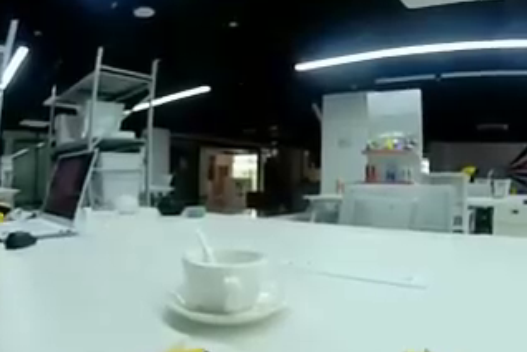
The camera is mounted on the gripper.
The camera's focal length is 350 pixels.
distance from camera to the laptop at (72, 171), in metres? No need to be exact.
The camera is 0.97 m from the laptop at (72, 171).
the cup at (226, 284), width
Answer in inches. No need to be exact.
I'd estimate 4 in.
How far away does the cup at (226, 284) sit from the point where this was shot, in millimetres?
It's 358 mm away.
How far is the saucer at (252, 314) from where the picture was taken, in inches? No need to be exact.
It's 15 in away.
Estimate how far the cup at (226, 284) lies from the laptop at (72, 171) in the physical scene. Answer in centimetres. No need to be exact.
Just about 93 cm.
